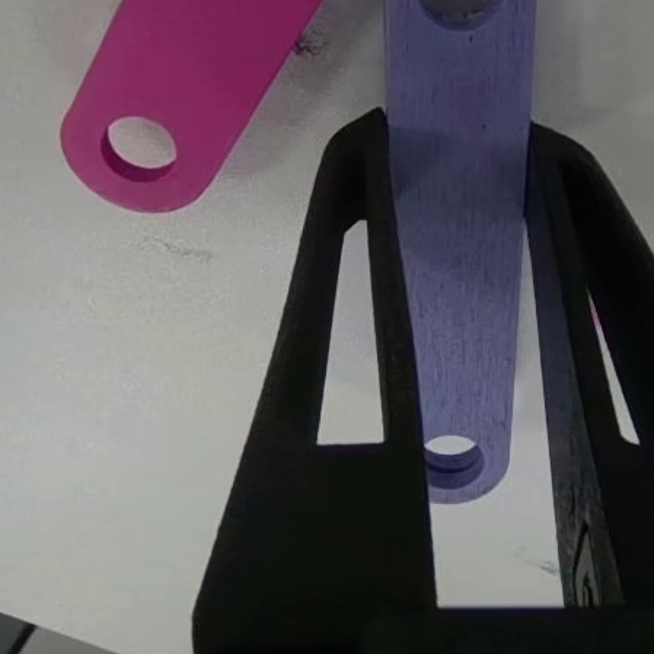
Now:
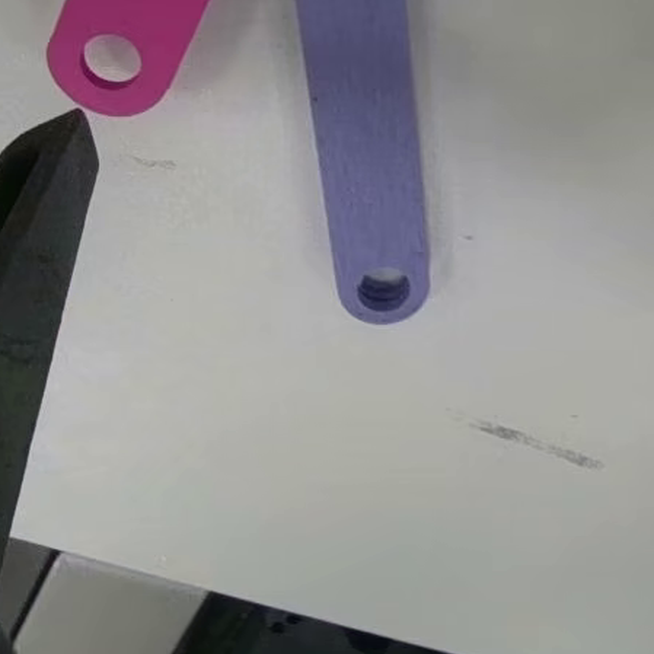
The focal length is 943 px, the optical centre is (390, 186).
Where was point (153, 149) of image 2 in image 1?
[189, 237]
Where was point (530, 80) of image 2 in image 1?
out of view
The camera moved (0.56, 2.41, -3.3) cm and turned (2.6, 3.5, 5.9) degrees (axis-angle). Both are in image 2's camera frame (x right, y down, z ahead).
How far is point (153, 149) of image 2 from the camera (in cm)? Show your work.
In image 1: (189, 237)
Lens distortion: small
Corrected for the turn = (189, 237) rotated by (-2.6, -3.5, -5.9) degrees = (136, 305)
Parallax in y = 305 − 149 = 156 px
Pixels from centre = 305 − 186 = 119 px
Depth = (focal length × move down − pixels from centre × move ahead) ÷ parallax = (943 × 2.41 − 119 × (-3.3)) ÷ 156 = (2272.63 − (-392.7)) ÷ 156 = 2665.33 ÷ 156 = 17.1 cm
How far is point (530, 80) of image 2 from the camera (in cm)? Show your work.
In image 1: out of view, so can't triangulate
Depth ≈ 16.9 cm
